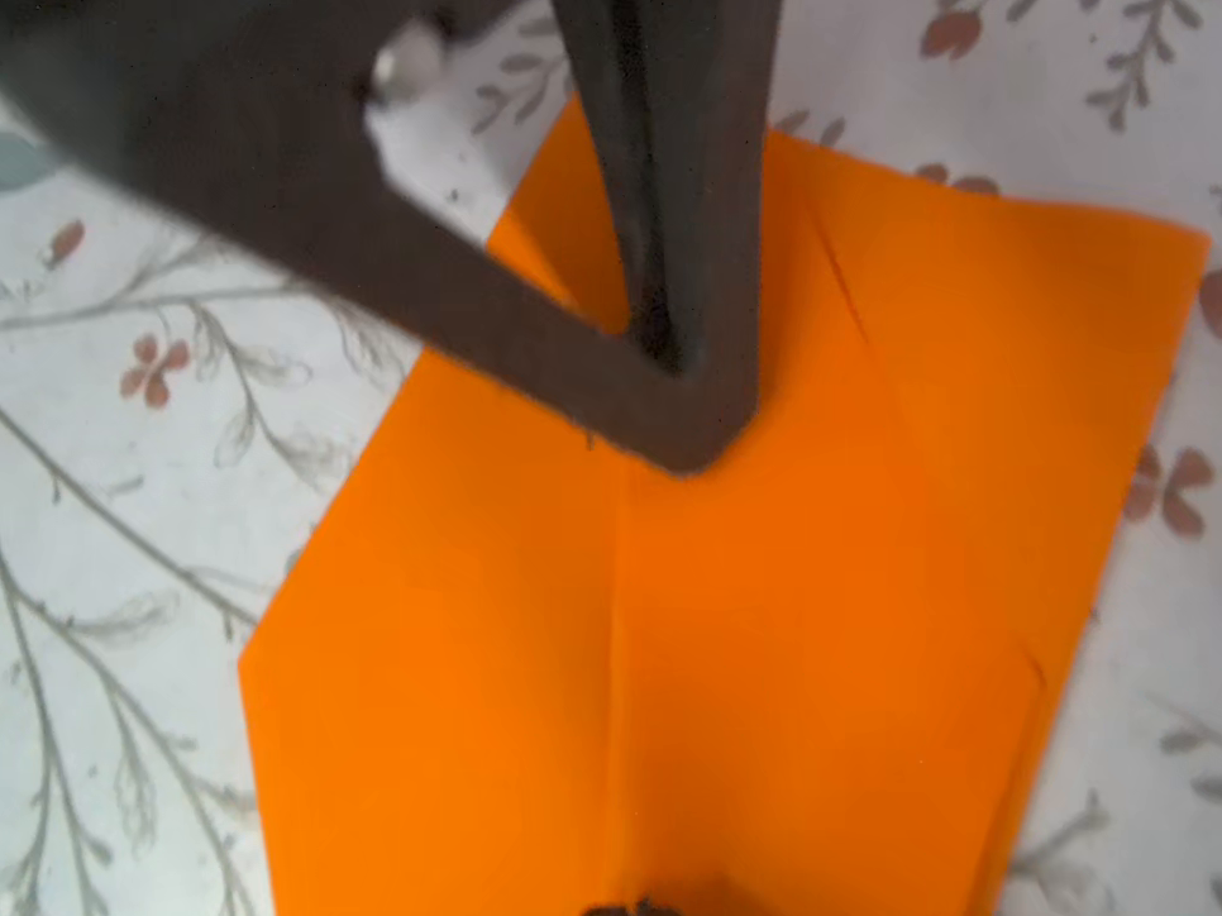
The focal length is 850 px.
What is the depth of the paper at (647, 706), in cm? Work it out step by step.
True size ≈ 9.9 cm
Opposite edges: (283, 591), (1017, 824)
Apparent size = √((1017 − 283)² + (824 − 591)²) = 770 px
Depth = focal length × true size ÷ apparent size = 850 × 9.9 ÷ 770 = 10.9 cm
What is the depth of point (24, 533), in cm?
13.0
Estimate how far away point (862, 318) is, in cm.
11.8
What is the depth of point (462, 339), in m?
0.075
